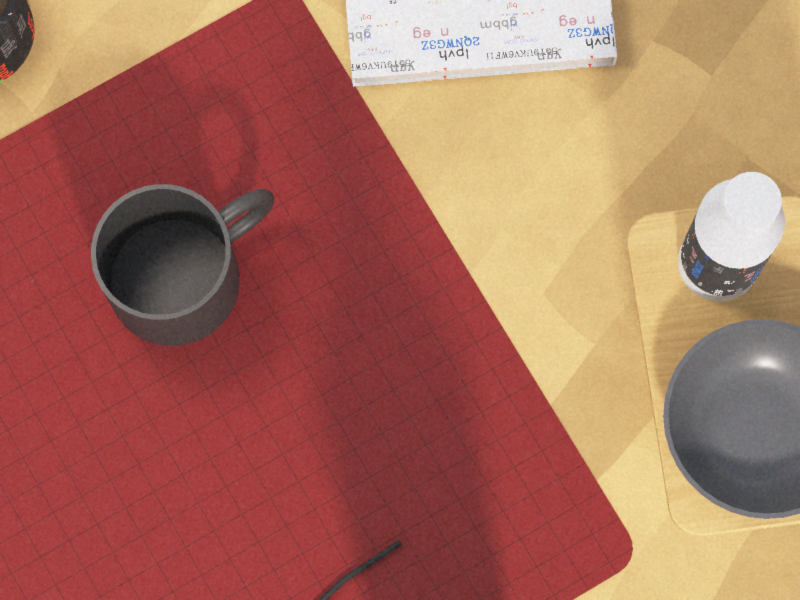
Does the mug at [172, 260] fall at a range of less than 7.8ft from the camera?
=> yes
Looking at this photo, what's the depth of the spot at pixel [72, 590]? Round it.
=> Somewhere near 5ft.
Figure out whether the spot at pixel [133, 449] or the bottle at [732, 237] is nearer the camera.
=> That would be the bottle at [732, 237].
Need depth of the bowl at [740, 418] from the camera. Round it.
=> 4ft.
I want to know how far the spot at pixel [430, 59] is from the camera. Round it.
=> Estimated at 5ft.
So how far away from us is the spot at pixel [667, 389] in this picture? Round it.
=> Roughly 4ft.
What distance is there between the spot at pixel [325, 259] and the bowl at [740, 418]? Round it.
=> 1ft
